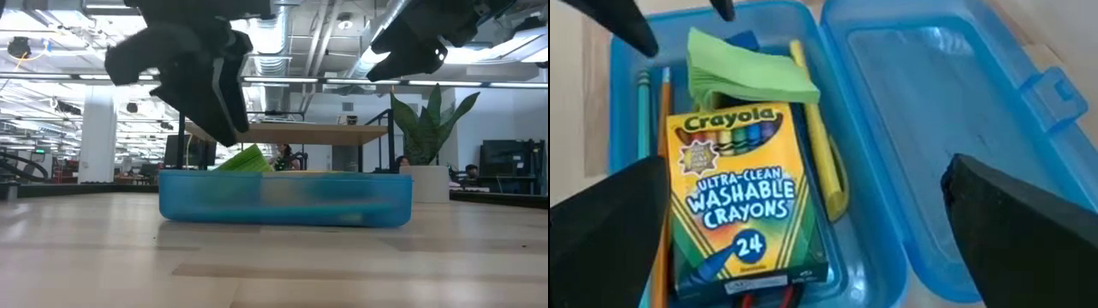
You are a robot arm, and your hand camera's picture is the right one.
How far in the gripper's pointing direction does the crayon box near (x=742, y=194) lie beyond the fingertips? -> 10.8 cm
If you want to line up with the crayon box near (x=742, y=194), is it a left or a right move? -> left
